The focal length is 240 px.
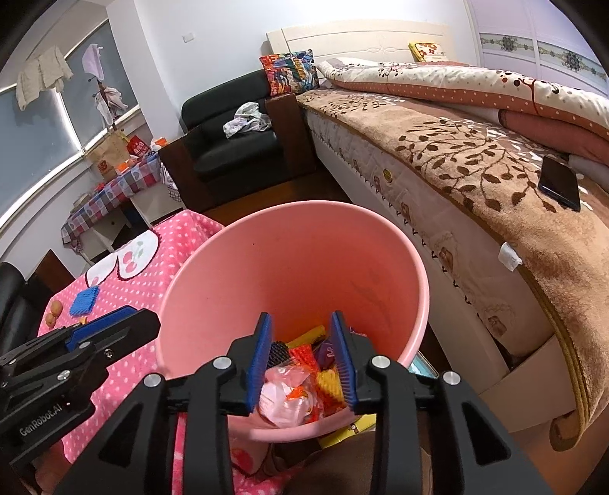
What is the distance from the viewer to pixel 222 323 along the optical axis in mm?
248

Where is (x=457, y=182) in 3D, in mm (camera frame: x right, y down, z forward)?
(216, -95, 275)

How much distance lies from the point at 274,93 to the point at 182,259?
5.172 ft

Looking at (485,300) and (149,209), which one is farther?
(149,209)

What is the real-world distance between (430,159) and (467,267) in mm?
183

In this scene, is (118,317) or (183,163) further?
(183,163)

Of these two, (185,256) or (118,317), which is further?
(185,256)

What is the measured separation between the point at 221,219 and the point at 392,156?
115.1 cm

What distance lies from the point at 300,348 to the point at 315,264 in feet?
0.36

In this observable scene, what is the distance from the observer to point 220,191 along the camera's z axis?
1.42m

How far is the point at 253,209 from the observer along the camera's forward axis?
134.8 cm

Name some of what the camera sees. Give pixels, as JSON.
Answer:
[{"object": "dark phone", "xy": [559, 182]}]

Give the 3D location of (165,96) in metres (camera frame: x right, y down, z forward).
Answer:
(-1.131, -1.266, 1.408)

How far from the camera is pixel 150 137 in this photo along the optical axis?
167.7 centimetres

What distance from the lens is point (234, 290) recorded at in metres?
0.26

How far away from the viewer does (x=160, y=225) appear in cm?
37.3

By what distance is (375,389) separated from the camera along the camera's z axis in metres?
0.07

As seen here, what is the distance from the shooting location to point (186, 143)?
1.23 m
